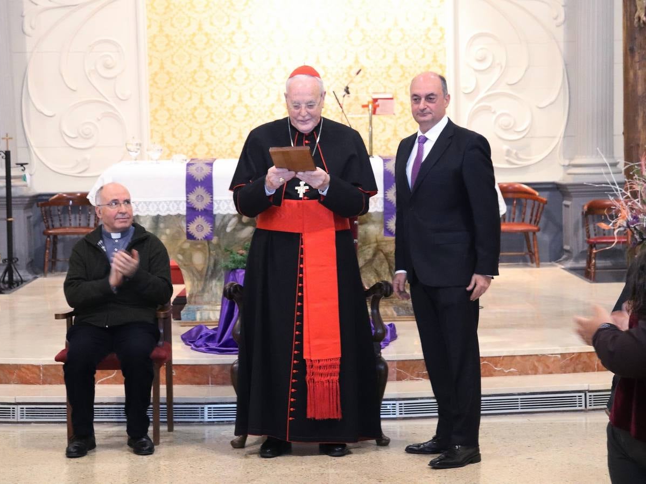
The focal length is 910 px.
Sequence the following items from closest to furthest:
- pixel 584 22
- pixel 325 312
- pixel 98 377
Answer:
1. pixel 325 312
2. pixel 98 377
3. pixel 584 22

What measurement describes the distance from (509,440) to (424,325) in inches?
36.5

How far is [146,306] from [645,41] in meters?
4.51

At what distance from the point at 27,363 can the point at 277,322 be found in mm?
1983

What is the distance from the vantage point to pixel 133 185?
657 cm

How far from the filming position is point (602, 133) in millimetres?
9473

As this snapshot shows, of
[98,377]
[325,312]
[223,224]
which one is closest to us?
[325,312]

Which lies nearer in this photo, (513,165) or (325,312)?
(325,312)

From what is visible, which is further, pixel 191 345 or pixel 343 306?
pixel 191 345

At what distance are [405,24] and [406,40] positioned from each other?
0.16 m

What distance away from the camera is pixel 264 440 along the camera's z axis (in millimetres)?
4676

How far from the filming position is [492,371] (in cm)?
565

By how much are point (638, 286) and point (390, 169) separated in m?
3.93

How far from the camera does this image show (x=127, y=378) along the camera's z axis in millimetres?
4547

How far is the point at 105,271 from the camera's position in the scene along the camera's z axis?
471cm

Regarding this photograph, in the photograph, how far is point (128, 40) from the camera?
959 centimetres

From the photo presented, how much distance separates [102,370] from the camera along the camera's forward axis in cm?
510

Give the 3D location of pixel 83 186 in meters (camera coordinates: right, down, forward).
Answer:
(-2.55, -0.59, 9.65)

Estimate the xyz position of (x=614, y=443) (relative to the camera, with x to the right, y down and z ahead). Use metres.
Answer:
(0.93, 0.65, 2.92)

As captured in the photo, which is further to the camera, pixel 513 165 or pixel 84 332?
pixel 513 165

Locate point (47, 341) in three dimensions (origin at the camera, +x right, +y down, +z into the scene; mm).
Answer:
(-1884, 678, 6185)

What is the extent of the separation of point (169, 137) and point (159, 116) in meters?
0.24

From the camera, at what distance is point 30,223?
9.49m
